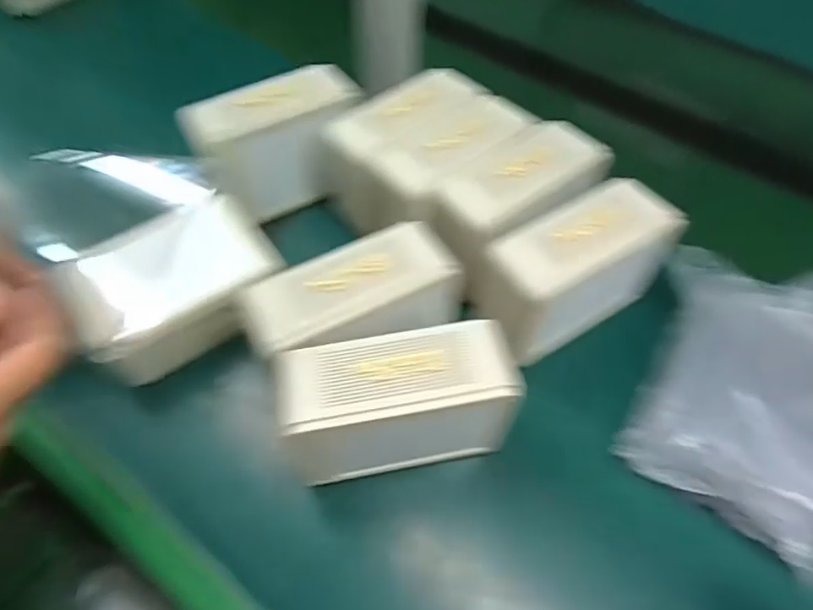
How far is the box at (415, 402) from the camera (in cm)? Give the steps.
Edge pixels: (277, 422), (524, 380)
True span ≈ 16.9 cm
Span in pixels = sqrt((524 - 277)^2 + (422 - 380)^2) = 251 px
Focal length ≈ 530 px
Distance from the camera = focal length * true span / span in pixels = 530 * 16.9 / 251 = 35.7 cm
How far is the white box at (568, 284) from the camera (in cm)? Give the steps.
Edge pixels: (480, 317), (669, 202)
True span ≈ 17.0 cm
Span in pixels = sqrt((669 - 480)^2 + (317 - 202)^2) = 221 px
Distance from the camera = focal length * true span / span in pixels = 530 * 17.0 / 221 = 40.8 cm
